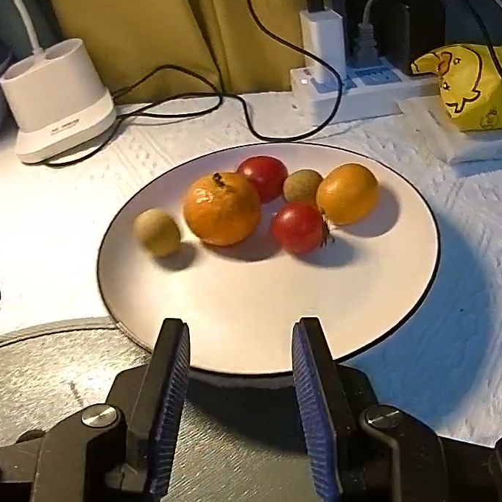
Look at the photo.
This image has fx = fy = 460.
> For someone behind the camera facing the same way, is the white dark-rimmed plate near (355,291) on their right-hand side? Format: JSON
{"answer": "yes"}
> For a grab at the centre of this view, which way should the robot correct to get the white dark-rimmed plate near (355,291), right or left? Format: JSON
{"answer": "right"}
